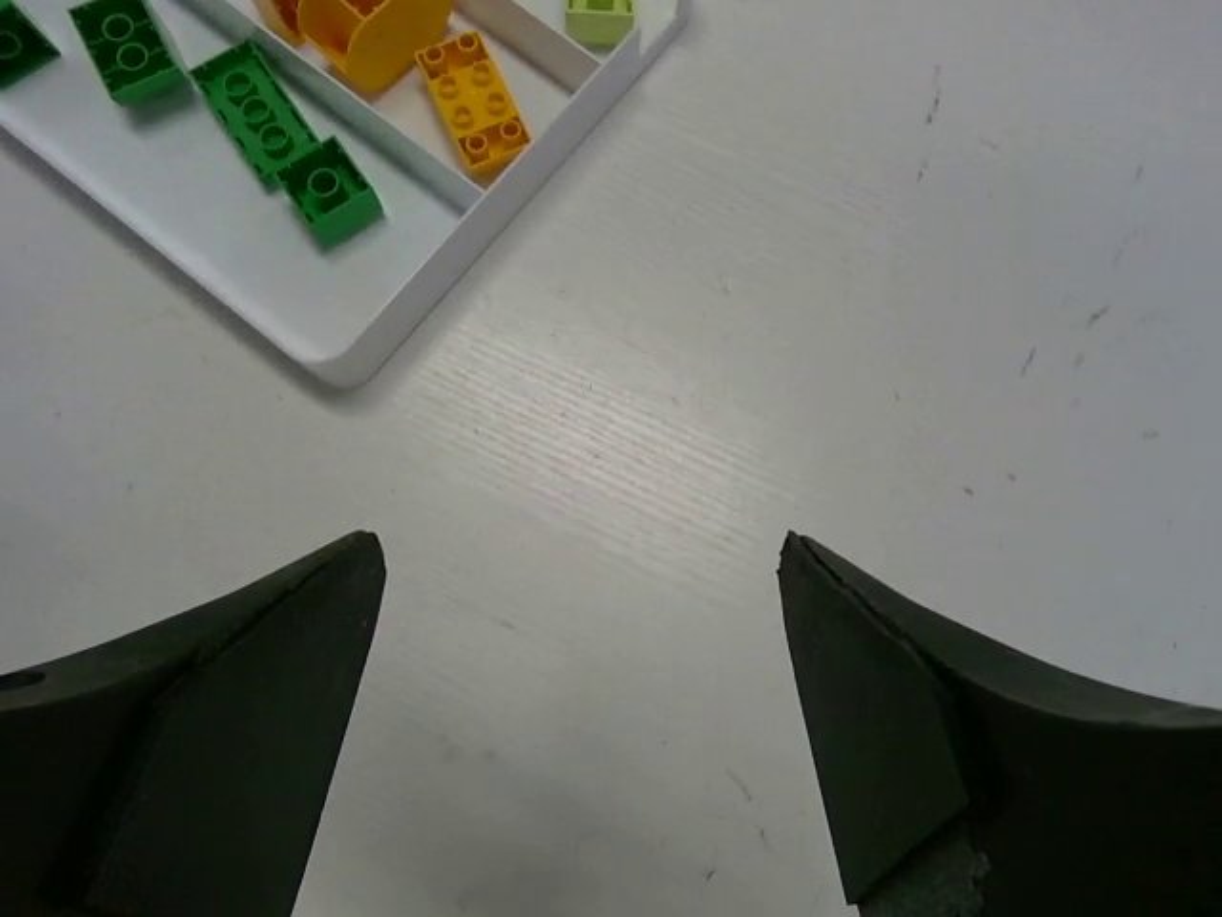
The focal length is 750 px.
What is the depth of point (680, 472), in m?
0.33
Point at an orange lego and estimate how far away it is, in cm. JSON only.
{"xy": [371, 39], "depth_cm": 31.8}
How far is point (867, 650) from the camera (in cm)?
10.1
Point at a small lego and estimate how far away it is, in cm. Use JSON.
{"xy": [472, 100], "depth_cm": 33.1}
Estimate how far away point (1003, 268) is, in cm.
35.0
